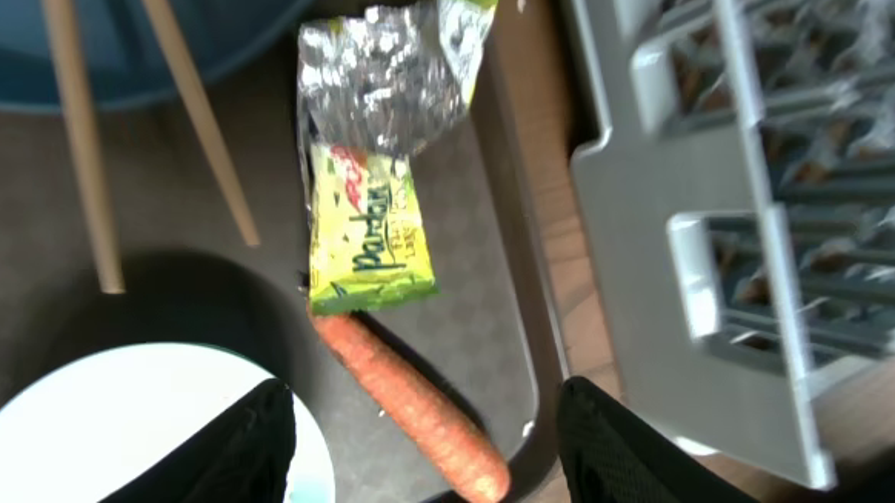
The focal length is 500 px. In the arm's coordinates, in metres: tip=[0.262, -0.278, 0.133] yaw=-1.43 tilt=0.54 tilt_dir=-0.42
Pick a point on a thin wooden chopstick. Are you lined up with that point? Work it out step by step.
Thin wooden chopstick: pixel (173, 42)
Spot straight below the gripper: (330, 303)
Gap right in the image ≈ -0.055 m
Gap up in the image ≈ 0.092 m
Image right, in the arm's axes = (cos(yaw), sin(yaw)) = (cos(-1.43), sin(-1.43)) = (0.140, -0.990)
Image up, in the arm's axes = (-sin(yaw), cos(yaw)) = (0.990, 0.140)
Move = gap right × image right + gap up × image up = -0.055 × (0.140, -0.990) + 0.092 × (0.990, 0.140) = (0.083, 0.067) m
Goal = tip + move = (0.262, -0.278) + (0.083, 0.067) = (0.345, -0.211) m
Length of the move = √(0.083² + 0.067²) = 0.107 m
Lined up (within 0.02 m)? 0.107 ≥ 0.02, so no
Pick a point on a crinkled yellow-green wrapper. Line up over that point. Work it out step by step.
Crinkled yellow-green wrapper: pixel (371, 256)
Spot straight below the gripper: (330, 303)
Gap right in the image ≈ 0.019 m
Gap up in the image ≈ 0.021 m
Image right, in the arm's axes = (cos(yaw), sin(yaw)) = (cos(-1.43), sin(-1.43)) = (0.140, -0.990)
Image up, in the arm's axes = (-sin(yaw), cos(yaw)) = (0.990, 0.140)
Move = gap right × image right + gap up × image up = 0.019 × (0.140, -0.990) + 0.021 × (0.990, 0.140) = (0.023, -0.016) m
Goal = tip + move = (0.262, -0.278) + (0.023, -0.016) = (0.285, -0.294) m
Length of the move = √(0.023² + (-0.016)²) = 0.028 m
Already lined up (within 0.02 m)? 0.028 ≥ 0.02, so no
